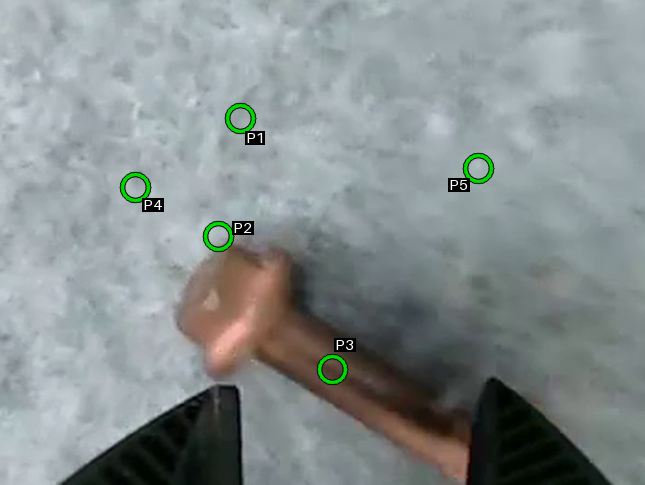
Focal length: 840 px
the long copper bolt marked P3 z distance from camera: 0.122 m
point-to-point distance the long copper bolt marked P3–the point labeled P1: 0.038 m
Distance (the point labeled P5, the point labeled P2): 0.038 m
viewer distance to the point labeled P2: 0.122 m
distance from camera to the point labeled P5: 0.118 m
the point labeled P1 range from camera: 0.115 m
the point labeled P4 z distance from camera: 0.119 m
